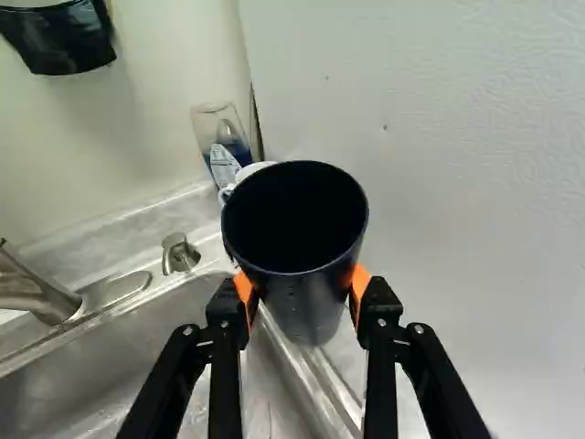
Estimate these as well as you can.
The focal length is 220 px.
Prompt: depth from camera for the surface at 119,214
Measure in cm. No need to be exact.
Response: 40

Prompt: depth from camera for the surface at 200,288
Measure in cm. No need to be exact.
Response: 41

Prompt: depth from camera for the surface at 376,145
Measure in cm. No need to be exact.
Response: 21

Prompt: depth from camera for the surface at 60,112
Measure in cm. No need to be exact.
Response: 30

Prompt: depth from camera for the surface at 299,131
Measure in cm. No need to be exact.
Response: 31

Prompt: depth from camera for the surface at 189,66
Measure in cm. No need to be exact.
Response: 35

